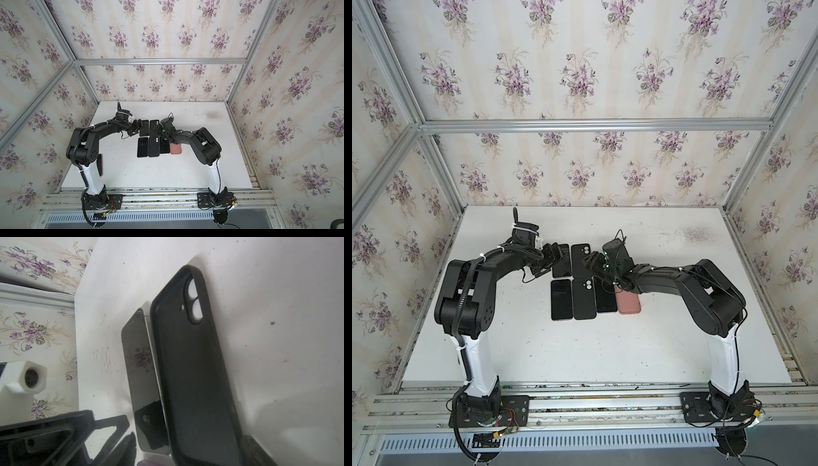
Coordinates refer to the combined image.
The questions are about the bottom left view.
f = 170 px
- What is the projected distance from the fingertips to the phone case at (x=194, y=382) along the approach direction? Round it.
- approximately 5 cm
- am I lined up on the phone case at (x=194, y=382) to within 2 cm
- yes
